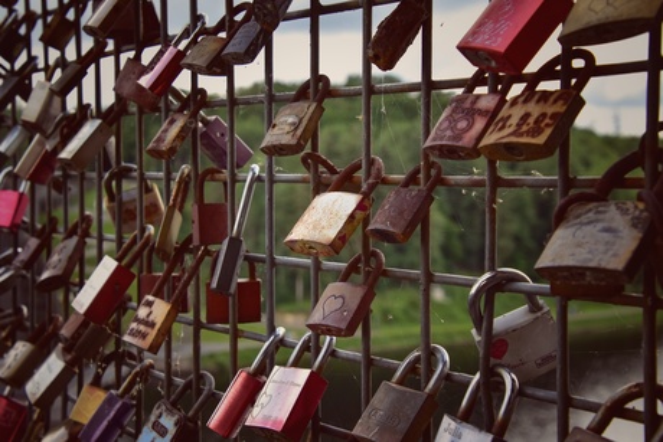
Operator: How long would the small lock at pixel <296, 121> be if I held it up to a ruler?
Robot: approx. 6 cm
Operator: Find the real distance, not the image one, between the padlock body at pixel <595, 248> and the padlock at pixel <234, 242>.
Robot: approx. 29 cm
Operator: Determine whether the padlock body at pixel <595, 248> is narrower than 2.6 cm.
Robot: no
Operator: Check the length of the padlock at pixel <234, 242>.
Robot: approx. 9 cm
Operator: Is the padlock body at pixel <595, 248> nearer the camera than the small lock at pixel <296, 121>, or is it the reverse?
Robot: the padlock body
